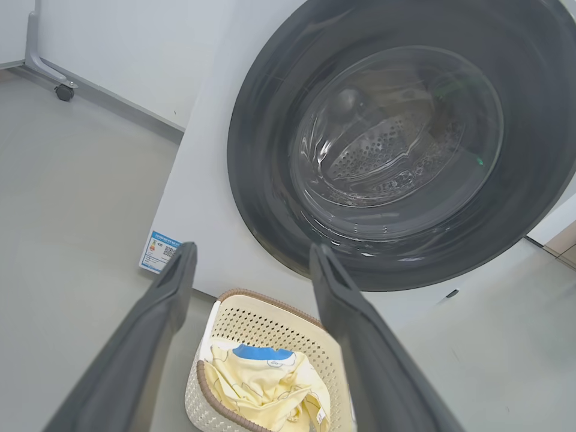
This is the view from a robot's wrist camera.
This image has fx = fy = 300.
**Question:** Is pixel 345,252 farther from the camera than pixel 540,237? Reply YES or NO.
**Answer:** NO.

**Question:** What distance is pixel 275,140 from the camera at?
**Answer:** 0.433 m.

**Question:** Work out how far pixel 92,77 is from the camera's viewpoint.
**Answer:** 0.934 m.

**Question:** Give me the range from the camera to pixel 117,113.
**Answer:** 1.042 m.

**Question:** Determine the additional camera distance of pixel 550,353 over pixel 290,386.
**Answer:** 0.960 m.

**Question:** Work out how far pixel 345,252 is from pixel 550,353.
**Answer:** 1.511 m.

